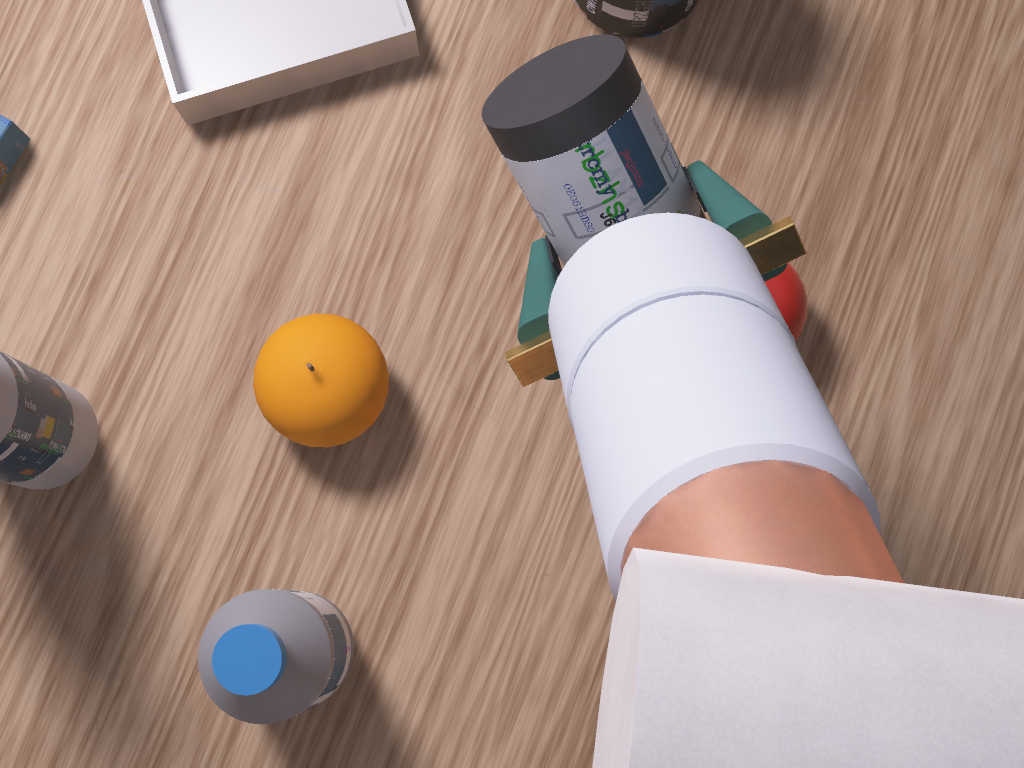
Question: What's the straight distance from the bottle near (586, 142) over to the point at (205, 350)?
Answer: Roughly 32.3 cm.

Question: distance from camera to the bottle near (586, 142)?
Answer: Close to 45.6 cm.

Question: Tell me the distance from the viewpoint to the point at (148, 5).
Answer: The depth is 70.3 cm.

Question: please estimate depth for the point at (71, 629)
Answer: I'd estimate 67.7 cm.

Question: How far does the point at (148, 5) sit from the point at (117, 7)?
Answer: Somewhere around 4.6 cm.

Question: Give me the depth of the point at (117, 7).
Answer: Around 73.8 cm.

